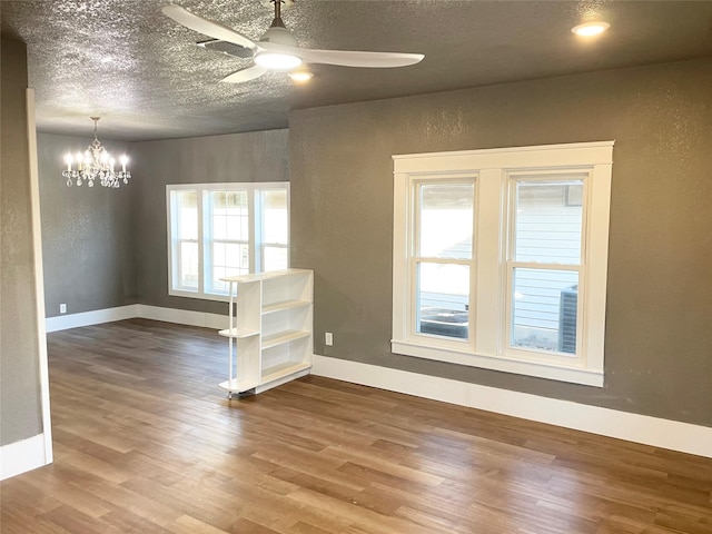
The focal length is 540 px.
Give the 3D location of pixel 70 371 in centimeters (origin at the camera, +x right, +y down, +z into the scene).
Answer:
(-289, 105, 550)

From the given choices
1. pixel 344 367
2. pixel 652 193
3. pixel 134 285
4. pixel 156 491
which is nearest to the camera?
pixel 156 491

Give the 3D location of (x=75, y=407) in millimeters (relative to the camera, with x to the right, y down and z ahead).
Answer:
(-2315, 1160, 4477)

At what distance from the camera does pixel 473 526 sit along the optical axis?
9.13ft

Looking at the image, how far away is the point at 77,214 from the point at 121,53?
4.78 metres

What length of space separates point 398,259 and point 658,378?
85.5 inches

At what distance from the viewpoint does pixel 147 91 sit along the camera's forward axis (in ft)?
14.9

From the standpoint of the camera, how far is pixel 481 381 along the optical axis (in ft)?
14.6

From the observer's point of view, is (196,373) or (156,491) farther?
(196,373)

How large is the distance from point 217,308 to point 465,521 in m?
5.33

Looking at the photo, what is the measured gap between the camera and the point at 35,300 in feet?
10.8

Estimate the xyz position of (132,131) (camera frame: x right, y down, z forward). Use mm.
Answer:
(-2871, -1740, 6992)

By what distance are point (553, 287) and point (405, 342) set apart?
4.45 feet

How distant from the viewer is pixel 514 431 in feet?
13.2

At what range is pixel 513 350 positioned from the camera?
171 inches

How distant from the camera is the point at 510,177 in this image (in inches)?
168

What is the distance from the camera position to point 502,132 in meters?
4.23

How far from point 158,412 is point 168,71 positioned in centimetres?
262

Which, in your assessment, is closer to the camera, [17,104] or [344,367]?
[17,104]

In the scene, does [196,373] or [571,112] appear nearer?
[571,112]

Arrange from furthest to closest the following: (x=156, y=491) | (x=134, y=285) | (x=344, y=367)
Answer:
1. (x=134, y=285)
2. (x=344, y=367)
3. (x=156, y=491)

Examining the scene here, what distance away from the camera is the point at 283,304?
5145 millimetres

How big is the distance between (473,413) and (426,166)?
6.80ft
